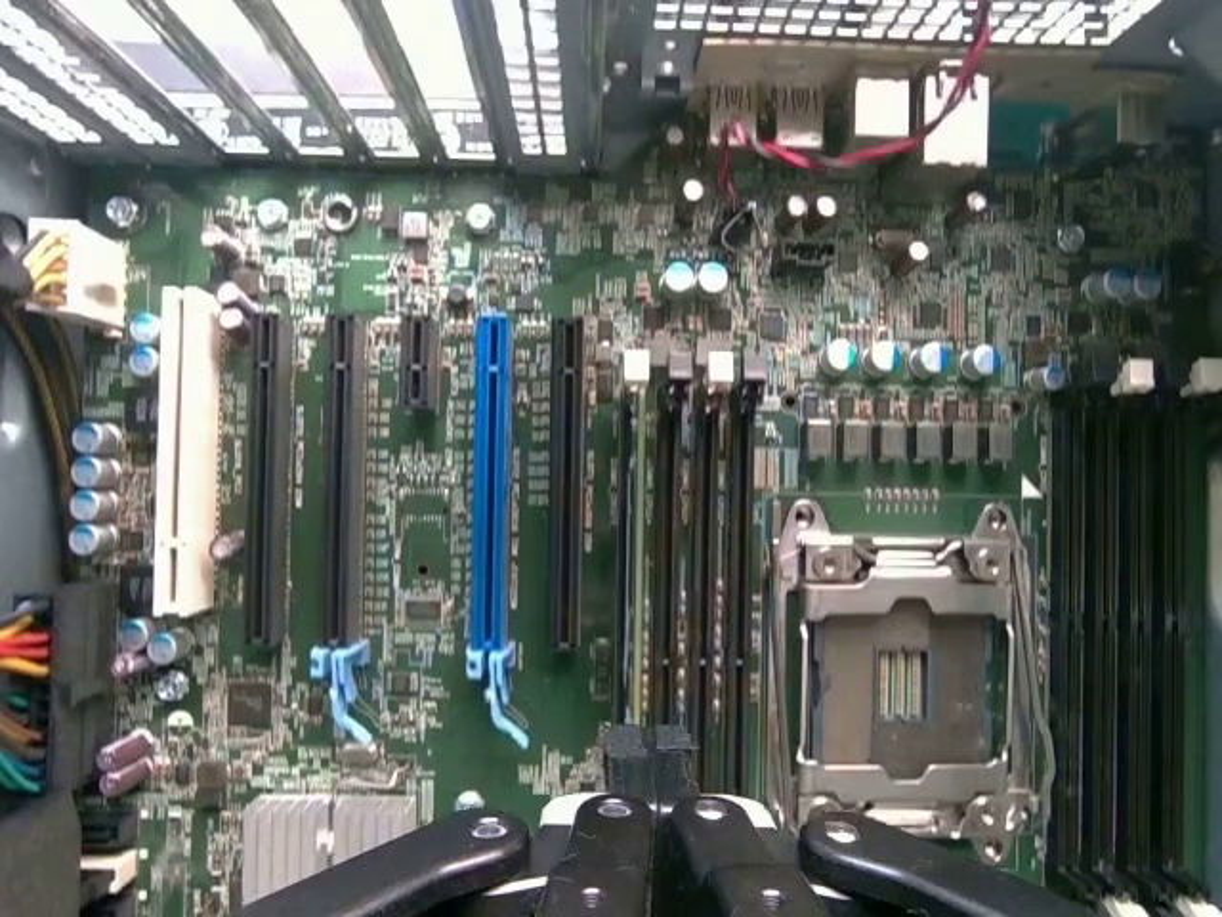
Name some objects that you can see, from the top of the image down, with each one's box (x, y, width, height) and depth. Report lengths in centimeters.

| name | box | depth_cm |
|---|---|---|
| silver cylindrical capacitor | [661, 260, 36, 40] | 20.8 |
| silver cylindrical capacitor | [697, 262, 32, 40] | 20.8 |
| silver cylindrical capacitor | [1081, 267, 53, 37] | 21.2 |
| white expansion slot | [153, 287, 68, 330] | 20.0 |
| blue expansion slot | [466, 311, 63, 438] | 20.3 |
| black RAM slot | [242, 313, 50, 335] | 20.5 |
| black RAM slot | [323, 315, 44, 329] | 20.6 |
| black RAM slot | [550, 317, 36, 334] | 21.0 |
| silver cylindrical capacitor | [819, 338, 38, 42] | 20.9 |
| silver cylindrical capacitor | [907, 342, 44, 40] | 21.0 |
| silver cylindrical capacitor | [1023, 365, 42, 29] | 21.1 |
| black RAM slot | [722, 380, 38, 415] | 20.6 |
| silver cylindrical capacitor | [71, 420, 53, 37] | 20.2 |
| silver cylindrical capacitor | [71, 457, 51, 32] | 20.2 |
| silver cylindrical capacitor | [69, 489, 51, 34] | 20.1 |
| silver cylindrical capacitor | [67, 523, 51, 35] | 20.1 |
| silver cylindrical capacitor | [118, 617, 44, 36] | 20.2 |
| silver cylindrical capacitor | [147, 627, 48, 40] | 20.1 |
| silver cylindrical capacitor | [95, 728, 62, 44] | 20.6 |
| silver cylindrical capacitor | [99, 757, 58, 42] | 19.7 |

